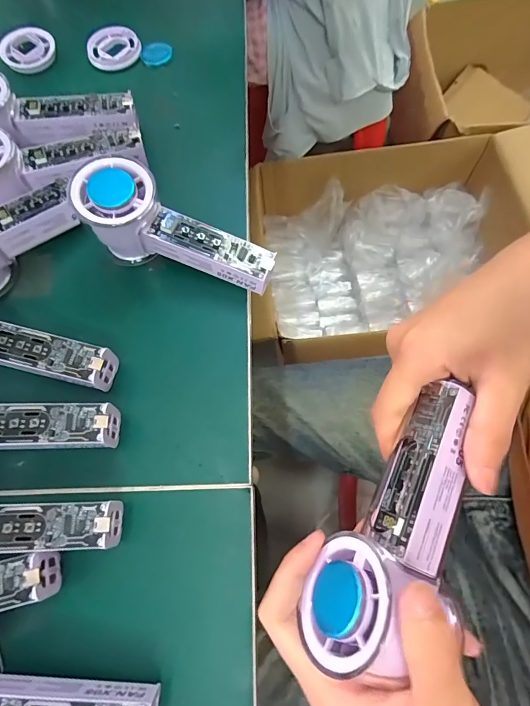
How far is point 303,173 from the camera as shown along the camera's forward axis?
0.876 m

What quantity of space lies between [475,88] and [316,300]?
0.856 meters

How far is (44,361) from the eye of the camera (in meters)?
0.259

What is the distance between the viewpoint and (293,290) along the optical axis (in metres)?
0.937

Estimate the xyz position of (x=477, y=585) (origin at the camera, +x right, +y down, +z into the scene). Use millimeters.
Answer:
(206, 225, 385)

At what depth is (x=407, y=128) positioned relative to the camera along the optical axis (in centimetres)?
97.9

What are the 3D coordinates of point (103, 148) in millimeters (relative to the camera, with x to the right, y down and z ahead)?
(-130, -165, 320)

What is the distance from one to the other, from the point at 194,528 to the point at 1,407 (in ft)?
0.468

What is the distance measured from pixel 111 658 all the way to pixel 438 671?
181mm

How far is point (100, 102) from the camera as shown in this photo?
0.334 m

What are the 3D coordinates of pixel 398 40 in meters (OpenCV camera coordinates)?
(0.247, -0.581, 0.738)

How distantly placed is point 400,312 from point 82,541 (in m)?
0.814

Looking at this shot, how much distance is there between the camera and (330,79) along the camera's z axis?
72.8 centimetres

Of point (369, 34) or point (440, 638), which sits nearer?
point (440, 638)

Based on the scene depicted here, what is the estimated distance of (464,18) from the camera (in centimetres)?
102.8

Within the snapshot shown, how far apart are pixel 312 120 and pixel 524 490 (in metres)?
0.747

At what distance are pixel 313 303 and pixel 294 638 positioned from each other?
2.604 ft

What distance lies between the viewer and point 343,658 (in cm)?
17.0

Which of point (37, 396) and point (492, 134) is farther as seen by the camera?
point (492, 134)

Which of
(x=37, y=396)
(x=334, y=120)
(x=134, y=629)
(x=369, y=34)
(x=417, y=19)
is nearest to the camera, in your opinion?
(x=134, y=629)

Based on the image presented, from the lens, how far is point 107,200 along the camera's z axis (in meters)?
0.269

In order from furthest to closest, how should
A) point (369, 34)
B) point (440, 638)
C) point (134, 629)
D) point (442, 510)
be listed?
1. point (369, 34)
2. point (134, 629)
3. point (442, 510)
4. point (440, 638)

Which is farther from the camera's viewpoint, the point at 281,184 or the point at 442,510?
the point at 281,184
